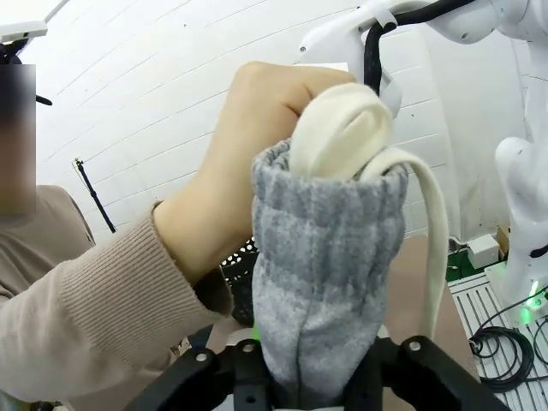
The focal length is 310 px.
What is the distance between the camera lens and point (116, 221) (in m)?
2.24

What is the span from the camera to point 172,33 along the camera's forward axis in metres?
1.54

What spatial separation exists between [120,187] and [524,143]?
228.0 cm

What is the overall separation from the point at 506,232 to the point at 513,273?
97.3 centimetres

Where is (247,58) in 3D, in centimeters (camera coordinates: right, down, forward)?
(-13.5, -83.4, 157.9)

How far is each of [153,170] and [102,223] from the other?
78.7cm

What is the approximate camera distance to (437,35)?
50.49 inches

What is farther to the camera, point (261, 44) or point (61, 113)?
point (61, 113)

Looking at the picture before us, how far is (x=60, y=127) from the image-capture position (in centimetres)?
190.5

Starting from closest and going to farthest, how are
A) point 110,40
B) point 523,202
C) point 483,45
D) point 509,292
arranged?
1. point 523,202
2. point 509,292
3. point 483,45
4. point 110,40

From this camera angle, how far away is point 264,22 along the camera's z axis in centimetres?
147.5

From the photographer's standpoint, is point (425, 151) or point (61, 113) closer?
point (425, 151)

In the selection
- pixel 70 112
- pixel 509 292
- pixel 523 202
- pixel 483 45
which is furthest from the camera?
pixel 70 112

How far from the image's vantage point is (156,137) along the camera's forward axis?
1.85m

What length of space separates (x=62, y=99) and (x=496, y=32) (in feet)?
9.25

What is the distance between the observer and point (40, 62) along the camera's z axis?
1.65m

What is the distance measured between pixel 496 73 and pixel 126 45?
7.169 feet

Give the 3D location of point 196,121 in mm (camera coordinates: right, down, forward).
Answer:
(-455, -527, 1773)

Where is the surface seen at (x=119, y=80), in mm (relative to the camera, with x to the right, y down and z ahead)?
(-977, -825, 1698)

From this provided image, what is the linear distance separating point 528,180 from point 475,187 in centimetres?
136.1

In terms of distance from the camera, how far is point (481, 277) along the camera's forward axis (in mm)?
728

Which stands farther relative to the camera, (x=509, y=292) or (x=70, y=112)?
(x=70, y=112)

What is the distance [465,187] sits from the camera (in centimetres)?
162.2
